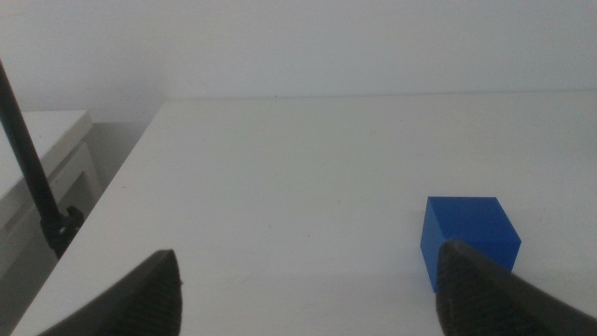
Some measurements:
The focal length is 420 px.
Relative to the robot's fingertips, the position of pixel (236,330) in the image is lower.
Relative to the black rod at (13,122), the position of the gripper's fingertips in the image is lower.
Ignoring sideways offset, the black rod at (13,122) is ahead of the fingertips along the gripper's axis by 29.2 cm.
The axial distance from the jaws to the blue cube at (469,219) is 16.5 cm.
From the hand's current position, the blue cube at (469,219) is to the right.
